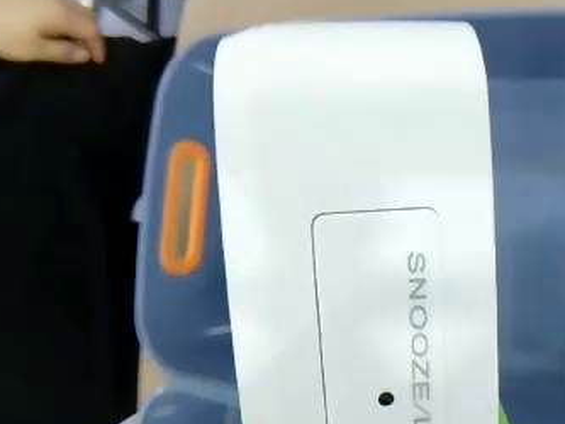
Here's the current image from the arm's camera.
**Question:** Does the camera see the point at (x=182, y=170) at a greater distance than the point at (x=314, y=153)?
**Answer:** yes

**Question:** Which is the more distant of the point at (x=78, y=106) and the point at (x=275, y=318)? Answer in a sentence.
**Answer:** Between the point at (x=78, y=106) and the point at (x=275, y=318), the one lying at greater depth is the point at (x=78, y=106).

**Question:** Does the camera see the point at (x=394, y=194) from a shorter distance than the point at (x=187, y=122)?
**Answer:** yes

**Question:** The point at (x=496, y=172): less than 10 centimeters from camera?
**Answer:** no

